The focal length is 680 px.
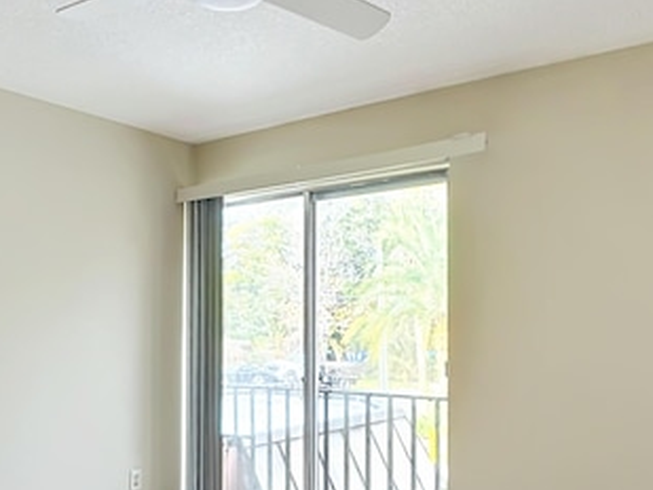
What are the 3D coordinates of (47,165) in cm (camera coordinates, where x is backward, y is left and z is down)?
(-369, 142, -39)

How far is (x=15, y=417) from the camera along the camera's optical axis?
3.42m

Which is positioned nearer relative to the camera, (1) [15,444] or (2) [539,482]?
(2) [539,482]

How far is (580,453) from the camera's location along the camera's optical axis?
8.90ft

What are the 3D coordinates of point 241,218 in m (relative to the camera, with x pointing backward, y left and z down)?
(-4.30, 0.51, -0.15)

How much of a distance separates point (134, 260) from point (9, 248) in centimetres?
73

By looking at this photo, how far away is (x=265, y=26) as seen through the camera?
9.02 feet

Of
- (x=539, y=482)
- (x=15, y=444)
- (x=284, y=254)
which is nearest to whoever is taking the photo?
(x=539, y=482)

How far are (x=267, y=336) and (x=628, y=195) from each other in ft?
7.43

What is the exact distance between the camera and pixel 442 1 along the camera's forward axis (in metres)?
2.48

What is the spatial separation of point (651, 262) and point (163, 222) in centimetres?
282

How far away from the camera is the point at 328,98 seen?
357 centimetres

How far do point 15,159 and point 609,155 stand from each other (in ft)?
9.21

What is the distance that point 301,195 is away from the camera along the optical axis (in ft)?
13.1

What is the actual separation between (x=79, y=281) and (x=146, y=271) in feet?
1.49

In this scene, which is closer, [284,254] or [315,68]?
[315,68]

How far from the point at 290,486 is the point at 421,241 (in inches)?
68.6

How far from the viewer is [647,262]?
103 inches

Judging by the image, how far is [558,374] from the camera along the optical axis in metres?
2.81

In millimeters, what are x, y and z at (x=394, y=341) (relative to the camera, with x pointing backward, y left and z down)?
(-3610, -370, 527)

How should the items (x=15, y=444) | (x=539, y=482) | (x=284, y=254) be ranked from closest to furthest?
1. (x=539, y=482)
2. (x=15, y=444)
3. (x=284, y=254)

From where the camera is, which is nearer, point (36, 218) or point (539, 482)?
point (539, 482)

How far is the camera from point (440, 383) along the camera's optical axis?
11.3 ft
